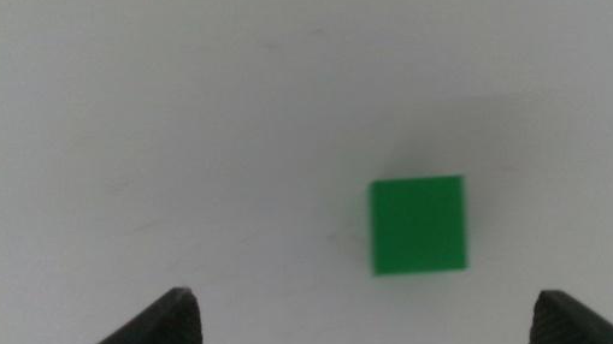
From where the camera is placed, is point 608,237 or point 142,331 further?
point 608,237

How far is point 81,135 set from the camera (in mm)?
355

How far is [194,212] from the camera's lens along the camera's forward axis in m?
0.35

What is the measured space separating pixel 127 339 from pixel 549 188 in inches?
11.95

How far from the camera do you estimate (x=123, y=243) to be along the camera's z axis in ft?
1.14

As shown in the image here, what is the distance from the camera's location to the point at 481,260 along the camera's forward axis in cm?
33.2

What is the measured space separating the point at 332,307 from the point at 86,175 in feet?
0.58

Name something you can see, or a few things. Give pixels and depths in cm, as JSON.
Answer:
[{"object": "green cube", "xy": [418, 226], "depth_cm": 31.2}]

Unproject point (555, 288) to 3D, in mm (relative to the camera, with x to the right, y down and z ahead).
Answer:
(153, 71, 327)

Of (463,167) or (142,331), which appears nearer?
(142,331)

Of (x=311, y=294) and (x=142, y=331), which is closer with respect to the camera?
(x=142, y=331)

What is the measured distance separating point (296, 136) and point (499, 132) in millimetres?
128

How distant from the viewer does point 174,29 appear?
359 millimetres

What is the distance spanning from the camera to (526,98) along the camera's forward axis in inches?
13.47

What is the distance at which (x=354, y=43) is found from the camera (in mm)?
353

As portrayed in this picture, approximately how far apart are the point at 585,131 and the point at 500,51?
74 millimetres

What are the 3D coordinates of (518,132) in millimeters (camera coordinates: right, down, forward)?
(134, -25, 340)

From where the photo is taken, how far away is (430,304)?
33.1 centimetres
